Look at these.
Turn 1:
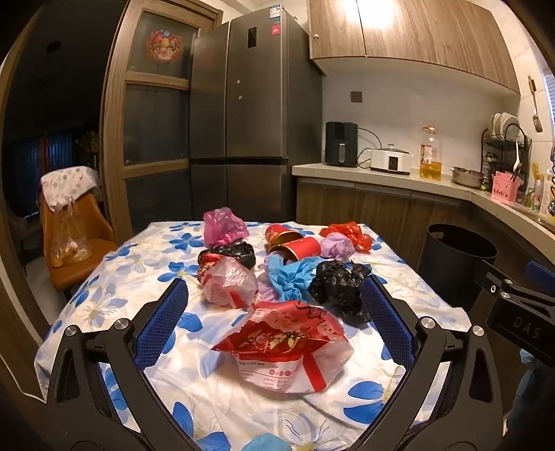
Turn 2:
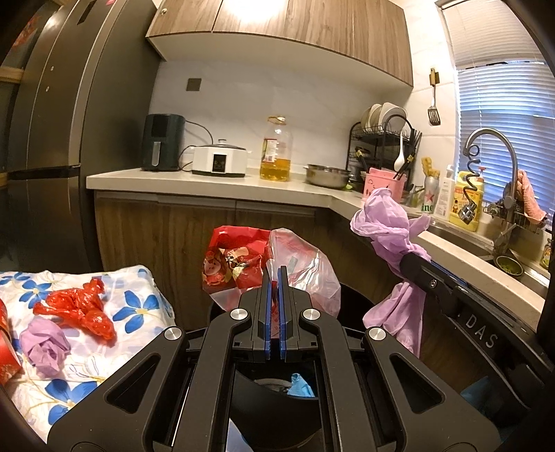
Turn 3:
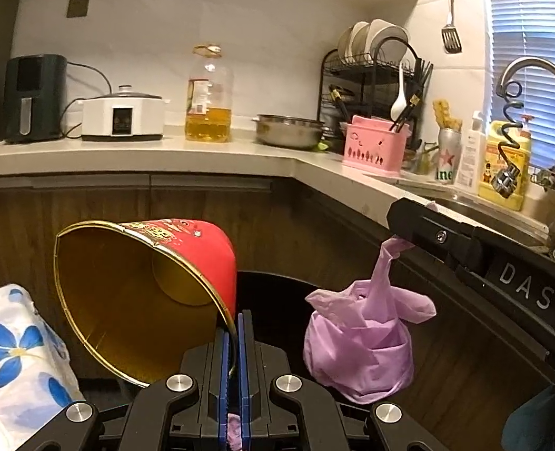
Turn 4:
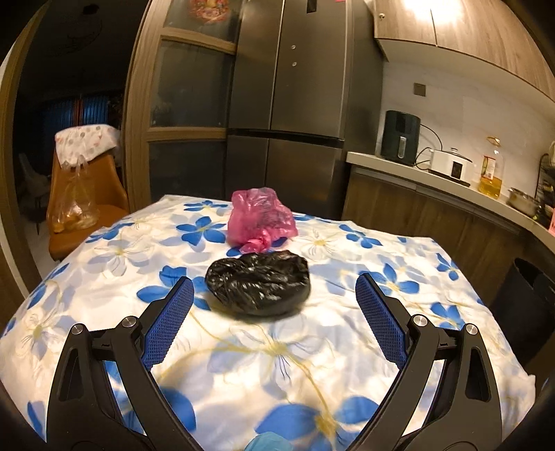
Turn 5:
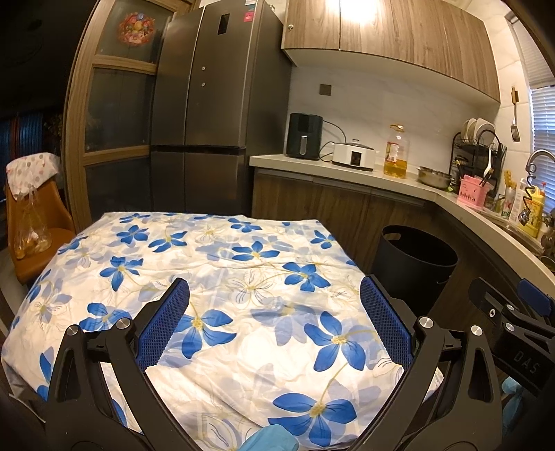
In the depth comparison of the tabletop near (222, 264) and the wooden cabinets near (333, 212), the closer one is the tabletop.
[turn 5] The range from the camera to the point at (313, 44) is 94.4 centimeters.
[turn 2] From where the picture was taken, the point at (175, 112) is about 107.3 centimeters away.
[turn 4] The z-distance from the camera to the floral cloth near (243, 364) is 14.7 centimeters.
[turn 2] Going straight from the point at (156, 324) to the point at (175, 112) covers 123.6 centimeters.
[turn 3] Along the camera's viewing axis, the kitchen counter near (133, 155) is 64.5 centimeters out.
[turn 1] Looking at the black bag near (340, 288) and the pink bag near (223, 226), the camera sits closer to the black bag.
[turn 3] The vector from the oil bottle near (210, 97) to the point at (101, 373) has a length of 96.2 centimeters.
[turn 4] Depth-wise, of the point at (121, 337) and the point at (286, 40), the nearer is the point at (121, 337).
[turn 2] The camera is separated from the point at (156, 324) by 26.3 centimeters.
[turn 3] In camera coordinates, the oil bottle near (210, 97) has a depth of 98.7 centimeters.
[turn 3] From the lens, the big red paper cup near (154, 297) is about 16.5 centimeters away.
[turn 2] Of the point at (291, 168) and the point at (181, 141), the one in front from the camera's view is the point at (181, 141).
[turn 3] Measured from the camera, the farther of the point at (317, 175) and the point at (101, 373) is the point at (101, 373).
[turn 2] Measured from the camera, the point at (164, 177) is 70.5 centimeters away.
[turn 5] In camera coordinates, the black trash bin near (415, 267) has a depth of 35.7 centimeters.
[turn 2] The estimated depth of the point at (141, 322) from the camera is 25.5 centimeters.
